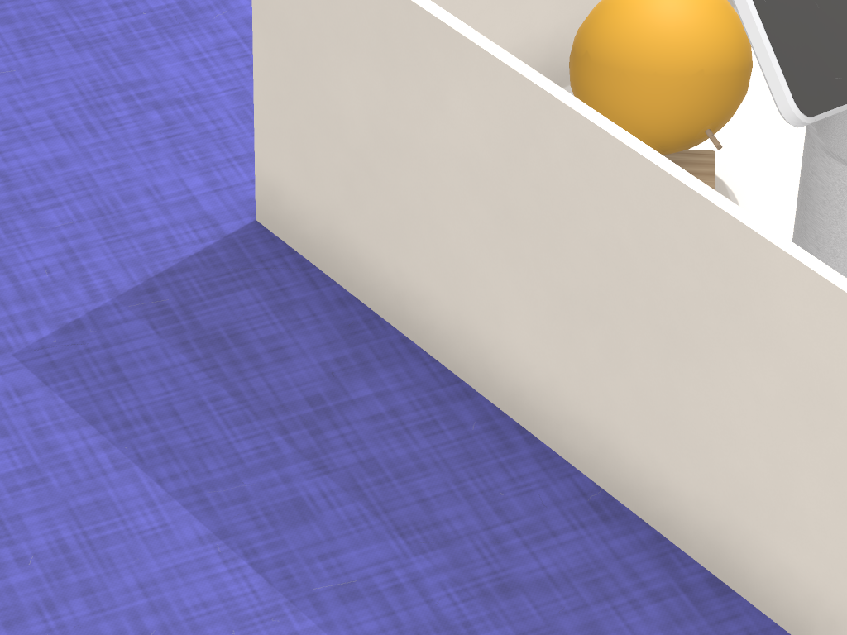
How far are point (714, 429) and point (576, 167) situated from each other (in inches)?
4.43

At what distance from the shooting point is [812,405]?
1.101 metres

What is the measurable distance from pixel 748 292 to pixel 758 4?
0.138 m

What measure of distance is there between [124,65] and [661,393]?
0.403 metres

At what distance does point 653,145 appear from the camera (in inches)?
52.72

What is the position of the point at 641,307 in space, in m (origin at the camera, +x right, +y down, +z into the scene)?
(0.083, -0.004, 1.161)

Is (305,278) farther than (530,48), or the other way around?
(530,48)

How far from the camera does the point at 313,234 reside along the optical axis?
4.376 feet

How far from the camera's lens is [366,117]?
49.67 inches

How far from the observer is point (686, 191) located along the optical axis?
1110 mm

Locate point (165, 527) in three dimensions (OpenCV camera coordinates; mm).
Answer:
(-103, 84, 1209)

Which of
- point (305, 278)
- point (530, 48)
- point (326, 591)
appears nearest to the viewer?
point (326, 591)

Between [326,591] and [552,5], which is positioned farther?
[552,5]

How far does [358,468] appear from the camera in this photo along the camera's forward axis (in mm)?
1239

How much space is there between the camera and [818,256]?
4.167ft

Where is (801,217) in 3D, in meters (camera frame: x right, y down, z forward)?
(0.158, -0.042, 1.277)

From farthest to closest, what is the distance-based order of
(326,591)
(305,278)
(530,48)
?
(530,48) > (305,278) > (326,591)

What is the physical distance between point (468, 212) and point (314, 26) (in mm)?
107

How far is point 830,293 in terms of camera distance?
1.068m

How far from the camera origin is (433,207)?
124.9cm

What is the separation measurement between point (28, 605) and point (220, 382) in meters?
0.151

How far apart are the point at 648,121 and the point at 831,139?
82 millimetres
